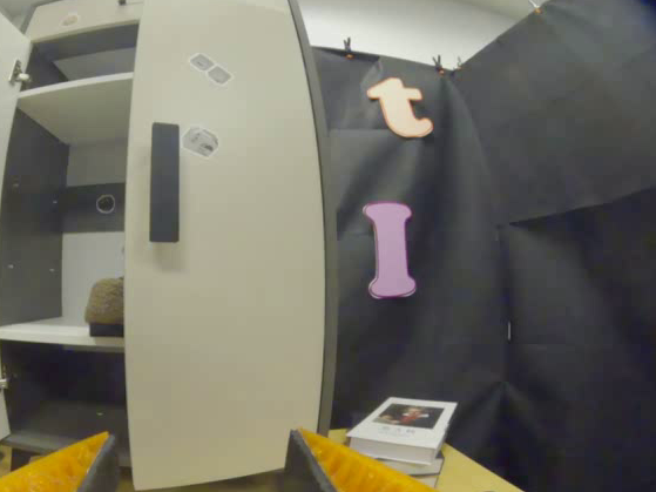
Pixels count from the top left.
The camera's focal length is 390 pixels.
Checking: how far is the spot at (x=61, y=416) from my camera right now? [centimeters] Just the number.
43.3

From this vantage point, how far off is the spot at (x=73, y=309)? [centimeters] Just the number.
63.8

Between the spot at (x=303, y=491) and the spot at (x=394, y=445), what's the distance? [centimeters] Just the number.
56.7

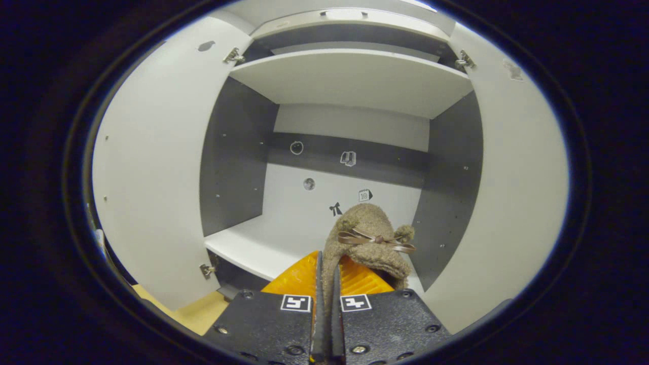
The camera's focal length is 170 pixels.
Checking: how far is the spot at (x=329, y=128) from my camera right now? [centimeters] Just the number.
45.0

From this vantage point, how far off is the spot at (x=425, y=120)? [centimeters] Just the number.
36.8

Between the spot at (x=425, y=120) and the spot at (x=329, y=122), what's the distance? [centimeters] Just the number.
29.0

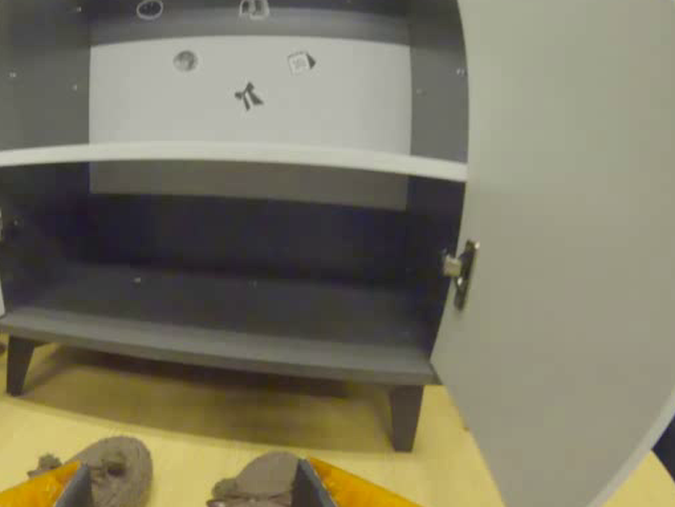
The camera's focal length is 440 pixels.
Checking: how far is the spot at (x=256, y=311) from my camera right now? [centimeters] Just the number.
42.8

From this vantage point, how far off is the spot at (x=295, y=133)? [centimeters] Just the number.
59.1

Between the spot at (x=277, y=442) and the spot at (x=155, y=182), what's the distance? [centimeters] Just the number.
42.2

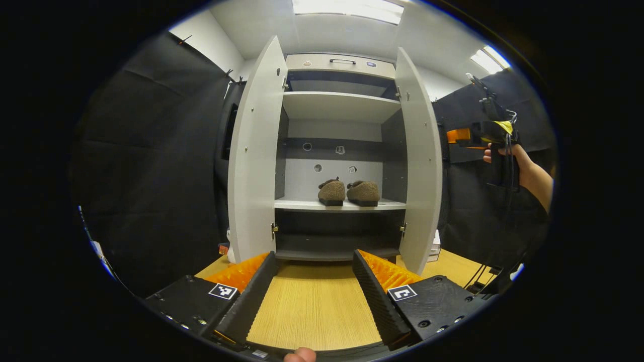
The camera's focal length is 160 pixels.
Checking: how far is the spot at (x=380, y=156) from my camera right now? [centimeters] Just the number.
77.8

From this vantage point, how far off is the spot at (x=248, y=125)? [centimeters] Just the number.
28.7

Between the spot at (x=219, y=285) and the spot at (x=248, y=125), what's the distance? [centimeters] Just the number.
31.5

